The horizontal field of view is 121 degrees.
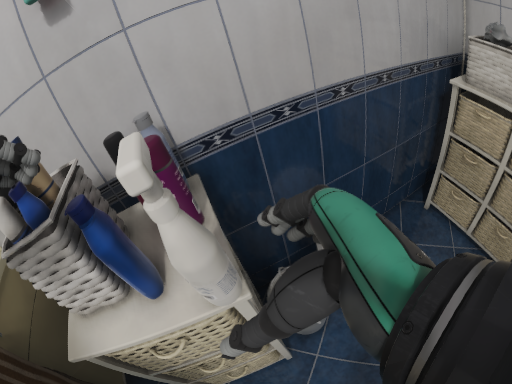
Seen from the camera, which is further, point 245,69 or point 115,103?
point 245,69

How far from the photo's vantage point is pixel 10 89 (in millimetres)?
291

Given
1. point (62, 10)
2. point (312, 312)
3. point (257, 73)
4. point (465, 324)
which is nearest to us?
point (465, 324)

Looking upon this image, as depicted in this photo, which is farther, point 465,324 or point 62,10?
point 62,10

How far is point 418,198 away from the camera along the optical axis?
3.910ft

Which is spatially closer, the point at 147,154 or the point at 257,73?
the point at 147,154

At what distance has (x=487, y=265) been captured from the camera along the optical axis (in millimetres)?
46

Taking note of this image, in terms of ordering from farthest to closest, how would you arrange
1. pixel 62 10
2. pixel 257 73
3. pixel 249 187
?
pixel 249 187
pixel 257 73
pixel 62 10

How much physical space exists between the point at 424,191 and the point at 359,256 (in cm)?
149.5

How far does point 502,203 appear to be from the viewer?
0.627 m

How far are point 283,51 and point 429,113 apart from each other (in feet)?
2.755

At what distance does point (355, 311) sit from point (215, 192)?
0.623 metres

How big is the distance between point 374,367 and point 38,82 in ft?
4.359

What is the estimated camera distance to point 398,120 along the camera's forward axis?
82.5 cm

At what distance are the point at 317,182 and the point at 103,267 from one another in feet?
2.290

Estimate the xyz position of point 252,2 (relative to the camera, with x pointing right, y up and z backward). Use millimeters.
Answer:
(-8, 418, -420)

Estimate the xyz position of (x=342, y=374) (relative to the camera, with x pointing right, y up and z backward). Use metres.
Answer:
(0.329, -0.694, -0.696)

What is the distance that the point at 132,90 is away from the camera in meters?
0.436

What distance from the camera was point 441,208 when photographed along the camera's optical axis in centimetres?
101.3

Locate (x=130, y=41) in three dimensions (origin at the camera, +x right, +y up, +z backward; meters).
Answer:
(-0.253, 0.304, -0.376)

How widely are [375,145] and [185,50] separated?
0.746 metres

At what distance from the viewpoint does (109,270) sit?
1.079ft

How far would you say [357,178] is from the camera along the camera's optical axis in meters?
0.910
